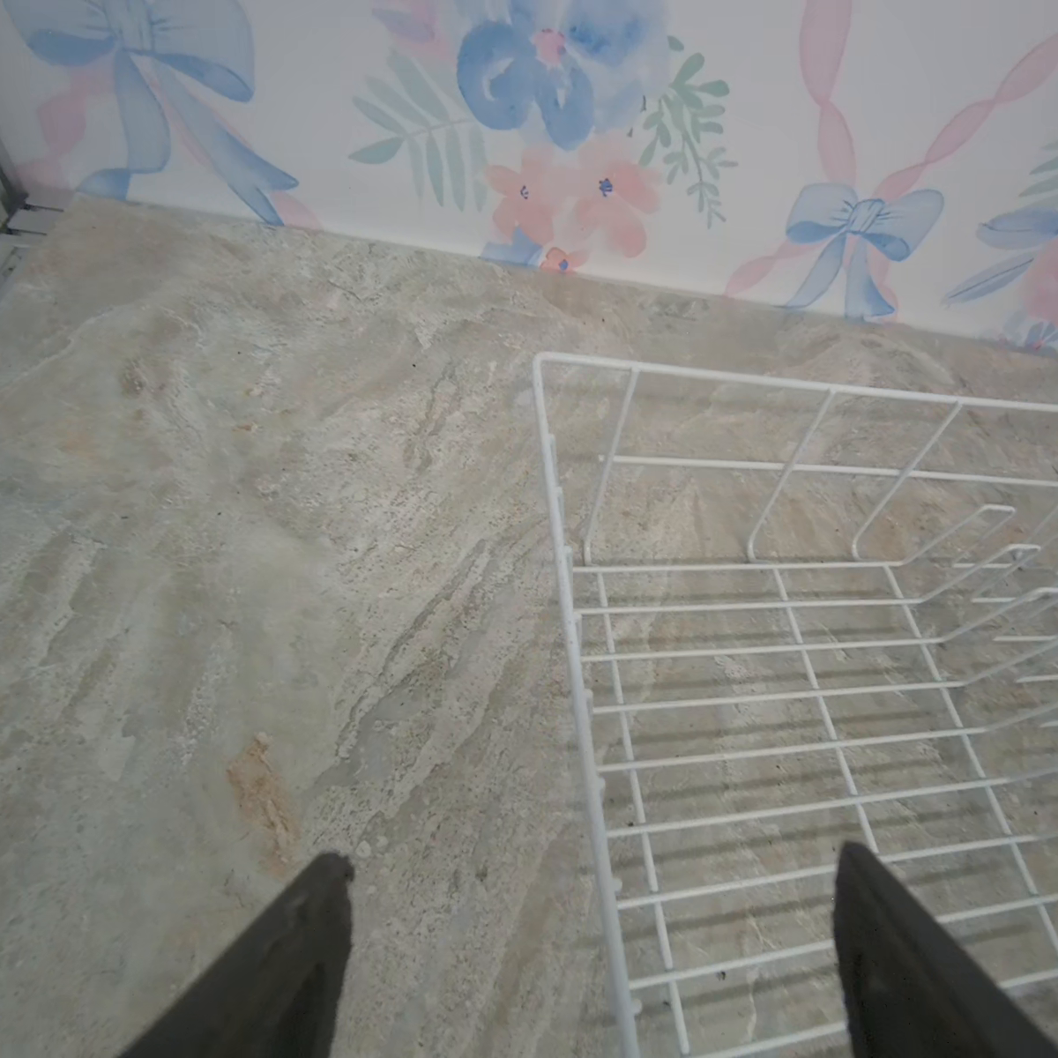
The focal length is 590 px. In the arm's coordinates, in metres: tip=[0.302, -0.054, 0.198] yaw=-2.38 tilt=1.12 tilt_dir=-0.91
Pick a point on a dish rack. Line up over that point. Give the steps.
Dish rack: at (885, 637)
Spot straight below the gripper: (479, 967)
Error right in the image: about 0.241 m
Error up in the image: about 0.163 m
Image right, in the arm's axes = (cos(yaw), sin(yaw)) = (cos(-2.38), sin(-2.38)) = (-0.724, -0.690)
Image up, in the arm's axes = (-sin(yaw), cos(yaw)) = (0.690, -0.724)
Move = error right * image right + error up * image up = 0.241 * (-0.724, -0.690) + 0.163 * (0.690, -0.724) = (-0.062, -0.284) m
New position = tip + move = (0.302, -0.054) + (-0.062, -0.284) = (0.240, -0.338) m
Length of the move = sqrt((-0.062)^2 + (-0.284)^2) = 0.291 m
Lined up before the move (within 0.02 m)? 0.291 >= 0.02, so no
